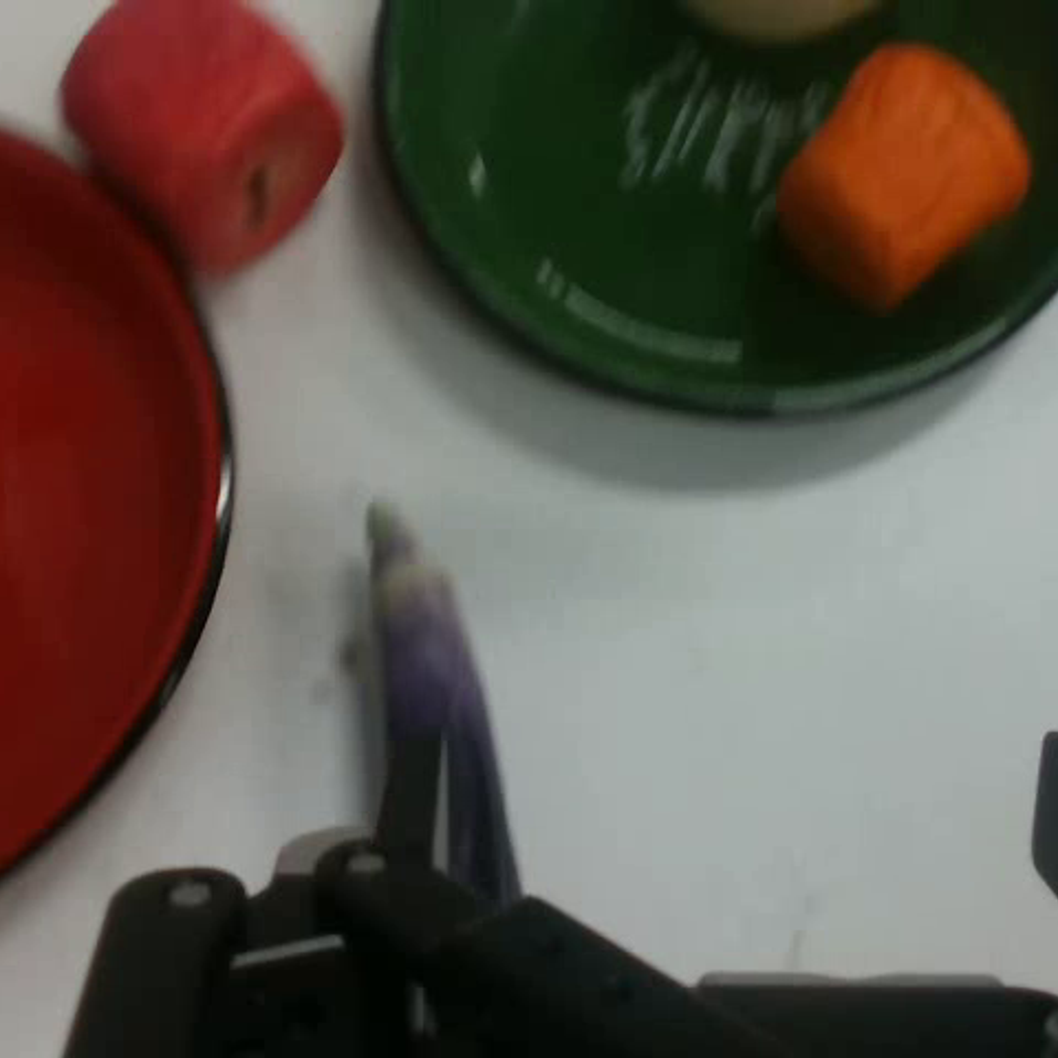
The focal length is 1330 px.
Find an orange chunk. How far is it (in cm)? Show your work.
Location: (904, 164)
Edges: (824, 121), (981, 231)
Span in pixels = √((981 − 824)² + (231 − 121)²) = 192 px
True span ≈ 5.3 cm
Distance = focal length × true span / span in pixels = 1330 × 5.3 / 192 = 36.7 cm
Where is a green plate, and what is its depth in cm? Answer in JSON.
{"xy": [688, 245], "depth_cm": 42.2}
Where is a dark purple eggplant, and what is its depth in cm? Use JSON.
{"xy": [433, 660], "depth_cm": 35.1}
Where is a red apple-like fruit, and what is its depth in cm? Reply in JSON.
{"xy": [206, 122], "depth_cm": 36.9}
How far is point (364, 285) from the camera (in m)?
0.421
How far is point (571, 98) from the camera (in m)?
0.438
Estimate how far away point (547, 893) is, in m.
0.363
